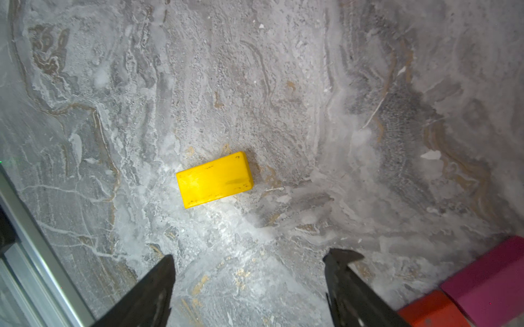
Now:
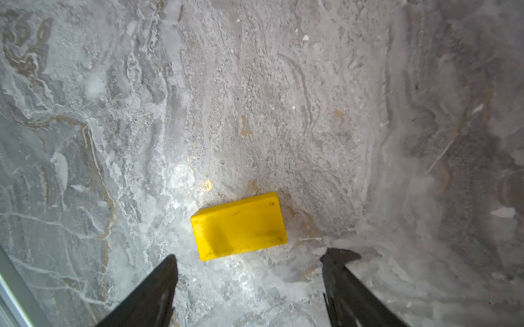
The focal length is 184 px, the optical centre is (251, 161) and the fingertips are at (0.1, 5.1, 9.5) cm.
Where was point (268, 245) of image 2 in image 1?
[237, 192]
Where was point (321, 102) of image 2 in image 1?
[276, 76]
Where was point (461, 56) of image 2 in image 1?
[384, 30]
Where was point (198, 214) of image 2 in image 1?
[182, 171]
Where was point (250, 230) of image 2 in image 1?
[222, 179]
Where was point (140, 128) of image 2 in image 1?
[137, 108]
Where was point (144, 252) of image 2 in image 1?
[142, 210]
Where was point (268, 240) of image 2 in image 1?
[237, 187]
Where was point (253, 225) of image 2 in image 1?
[223, 175]
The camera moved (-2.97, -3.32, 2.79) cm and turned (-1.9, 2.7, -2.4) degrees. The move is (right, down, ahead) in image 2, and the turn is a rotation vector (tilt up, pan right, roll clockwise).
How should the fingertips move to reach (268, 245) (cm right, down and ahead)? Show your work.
Match in image 1: (237, 192)
Lens distortion: small
Corrected for the turn = (237, 192) rotated by (1.9, -2.7, 2.4) degrees = (227, 185)
Parallax in y = 185 - 245 = -60 px
Pixels from centre = 185 - 161 = 24 px
Depth = (focal length × move down - pixels from centre × move ahead) / parallax = (184 × (-3.32) - 24 × 2.79) / (-60) = (-610.88 - 66.96) / (-60) = -677.84 / (-60) = 11.3 cm
Right of the camera ≈ 1.0 cm
Down from the camera ≈ 4.8 cm
Offset = (right, down, depth) - fingertips = (1.0, 4.8, 11.3) - (0.1, 5.1, 9.5) = (0.9, -0.3, 1.8) cm
Between the fingers? no
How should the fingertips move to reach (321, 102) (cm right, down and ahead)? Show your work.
Match in image 1: (276, 76)
Lens distortion: small
Corrected for the turn = (276, 76) rotated by (1.9, -2.7, 2.4) degrees = (271, 70)
Parallax in x = 271 - 321 = -50 px
Pixels from centre = 271 - 251 = 20 px
Depth = (focal length × move right - pixels from centre × move ahead) / parallax = (184 × (-2.97) - 20 × 2.79) / (-50) = (-546.48 - 55.8) / (-50) = -602.28 / (-50) = 12.0 cm
Right of the camera ≈ 4.6 cm
Down from the camera ≈ -3.6 cm
Offset = (right, down, depth) - fingertips = (4.6, -3.6, 12.0) - (0.1, 5.1, 9.5) = (4.5, -8.7, 2.5) cm
Between the fingers? no
